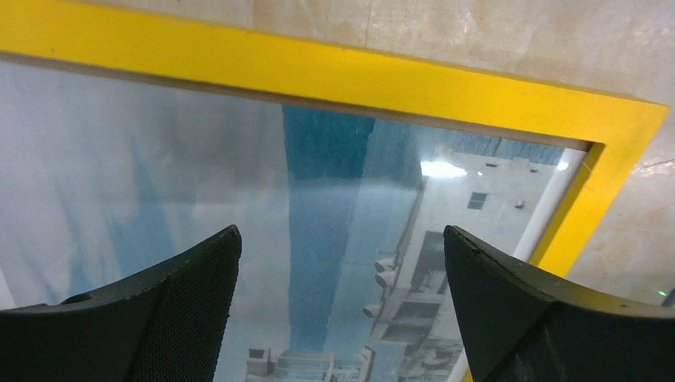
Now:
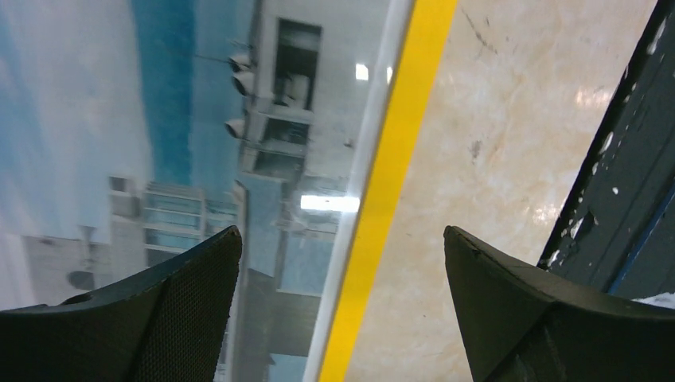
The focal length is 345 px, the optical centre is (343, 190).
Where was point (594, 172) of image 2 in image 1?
out of view
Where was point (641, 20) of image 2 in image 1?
out of view
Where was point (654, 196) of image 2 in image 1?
out of view
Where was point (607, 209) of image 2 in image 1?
out of view
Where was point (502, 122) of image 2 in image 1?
out of view
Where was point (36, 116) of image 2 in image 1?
out of view
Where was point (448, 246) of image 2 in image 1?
on the gripper
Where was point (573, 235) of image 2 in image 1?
out of view
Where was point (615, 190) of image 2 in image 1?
out of view
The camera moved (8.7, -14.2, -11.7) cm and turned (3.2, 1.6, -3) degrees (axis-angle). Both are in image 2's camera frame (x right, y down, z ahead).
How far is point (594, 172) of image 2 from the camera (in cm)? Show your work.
Match in image 1: out of view, so can't triangulate
Depth: about 23.3 cm
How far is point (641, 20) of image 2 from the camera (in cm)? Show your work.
Match in image 1: out of view, so can't triangulate
Depth: about 19.3 cm
